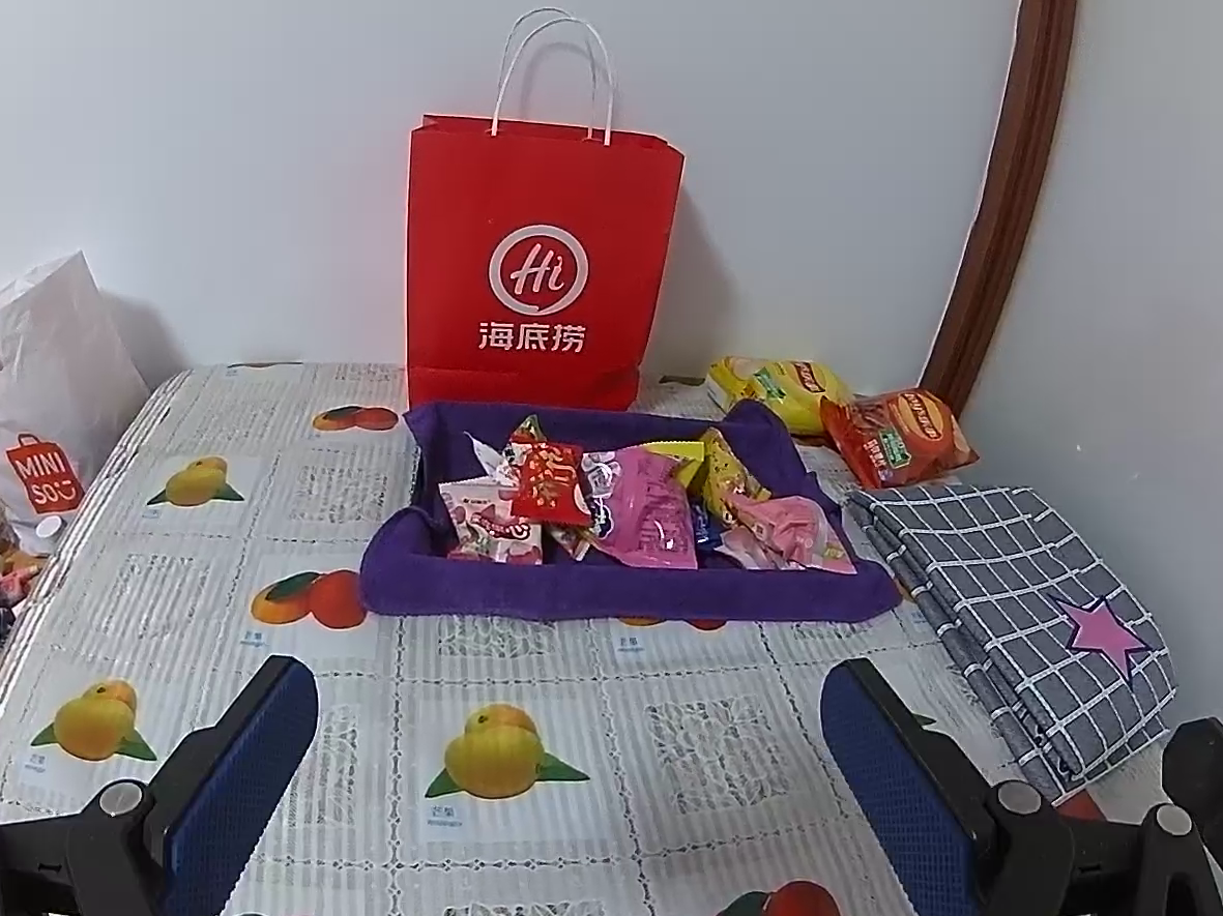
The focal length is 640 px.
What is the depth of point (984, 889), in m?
0.054
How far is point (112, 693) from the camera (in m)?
0.305
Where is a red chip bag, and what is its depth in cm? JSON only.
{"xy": [896, 440], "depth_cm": 59.7}
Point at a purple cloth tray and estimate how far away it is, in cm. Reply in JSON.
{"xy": [621, 600], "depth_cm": 41.3}
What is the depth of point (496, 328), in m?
0.558
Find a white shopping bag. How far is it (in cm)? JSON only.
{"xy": [36, 399], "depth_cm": 46.0}
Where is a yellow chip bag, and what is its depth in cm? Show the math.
Position in the image: (777, 388)
Opposite edges: (711, 364), (820, 405)
Apparent span = sqrt((820 - 711)^2 + (405 - 364)^2) = 116 px
Physical span ≈ 12.8 cm
Depth = focal length * physical span / apparent span = 640 * 12.8 / 116 = 70.6 cm
